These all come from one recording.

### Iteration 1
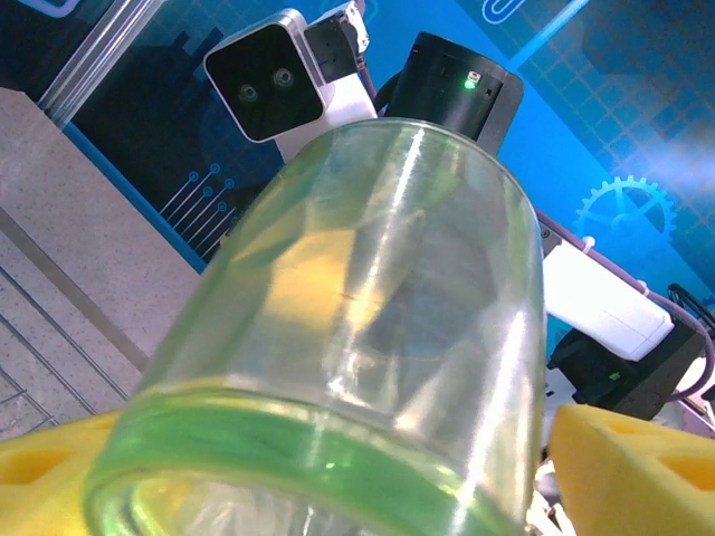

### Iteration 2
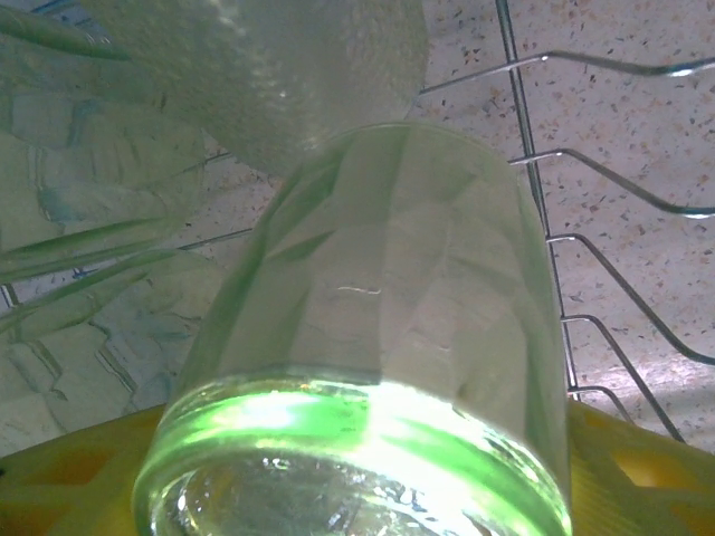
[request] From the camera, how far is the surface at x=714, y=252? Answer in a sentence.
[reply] The estimated depth of the surface at x=714, y=252 from the camera is 17.4cm.
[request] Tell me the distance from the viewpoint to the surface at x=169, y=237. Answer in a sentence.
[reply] The scene depth at the surface at x=169, y=237 is 20.2cm.
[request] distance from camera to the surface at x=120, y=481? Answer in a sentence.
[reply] The camera is separated from the surface at x=120, y=481 by 6.3cm.
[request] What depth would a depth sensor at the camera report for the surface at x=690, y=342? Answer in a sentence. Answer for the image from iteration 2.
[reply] The depth of the surface at x=690, y=342 is 18.3cm.
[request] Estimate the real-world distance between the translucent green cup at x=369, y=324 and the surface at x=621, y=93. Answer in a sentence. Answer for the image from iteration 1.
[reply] Going straight from the translucent green cup at x=369, y=324 to the surface at x=621, y=93 covers 78.0cm.
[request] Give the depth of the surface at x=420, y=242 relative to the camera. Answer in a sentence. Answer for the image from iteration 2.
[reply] The z-distance from the camera to the surface at x=420, y=242 is 7.3cm.
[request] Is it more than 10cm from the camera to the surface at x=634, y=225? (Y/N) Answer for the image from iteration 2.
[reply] Y.
